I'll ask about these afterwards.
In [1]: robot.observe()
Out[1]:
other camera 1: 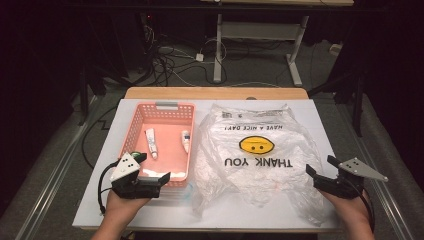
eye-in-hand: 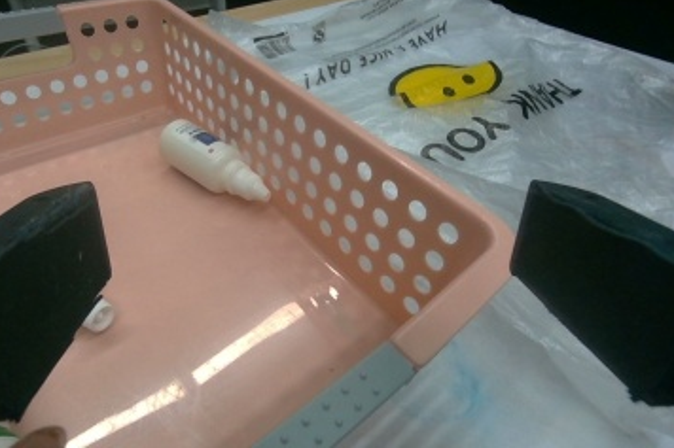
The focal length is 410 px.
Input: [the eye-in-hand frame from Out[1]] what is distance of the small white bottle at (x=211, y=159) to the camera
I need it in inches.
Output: ~9.6 inches
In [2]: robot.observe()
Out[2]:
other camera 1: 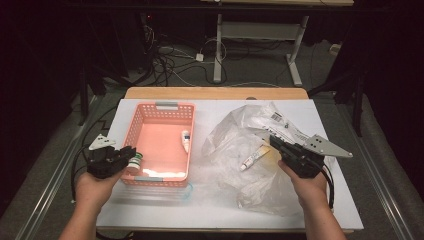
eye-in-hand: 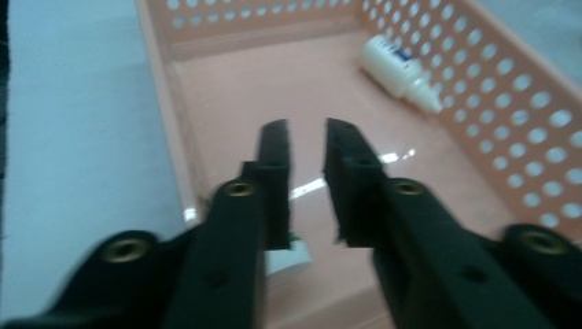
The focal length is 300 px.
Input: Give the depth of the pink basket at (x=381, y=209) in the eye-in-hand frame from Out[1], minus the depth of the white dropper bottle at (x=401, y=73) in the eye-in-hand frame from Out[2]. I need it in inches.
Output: -2.3 inches
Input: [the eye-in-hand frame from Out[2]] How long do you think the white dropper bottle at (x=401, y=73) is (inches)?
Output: ~3.3 inches
